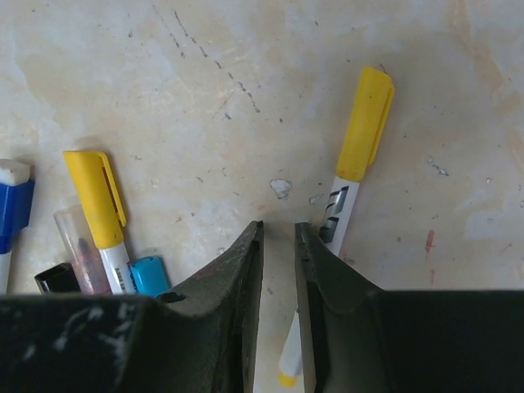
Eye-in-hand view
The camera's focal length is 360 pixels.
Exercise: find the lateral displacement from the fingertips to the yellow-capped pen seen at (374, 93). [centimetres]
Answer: Right by 3.5 cm.
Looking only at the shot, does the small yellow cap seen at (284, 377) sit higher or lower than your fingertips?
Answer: Lower.
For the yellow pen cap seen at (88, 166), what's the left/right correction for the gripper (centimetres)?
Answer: Left by 7.5 cm.
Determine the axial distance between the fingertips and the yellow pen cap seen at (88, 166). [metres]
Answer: 0.013 m.
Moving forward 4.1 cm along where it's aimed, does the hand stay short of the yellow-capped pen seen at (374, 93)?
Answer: No.
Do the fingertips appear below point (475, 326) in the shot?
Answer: No.
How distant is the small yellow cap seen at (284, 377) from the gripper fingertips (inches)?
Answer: 3.0 in.
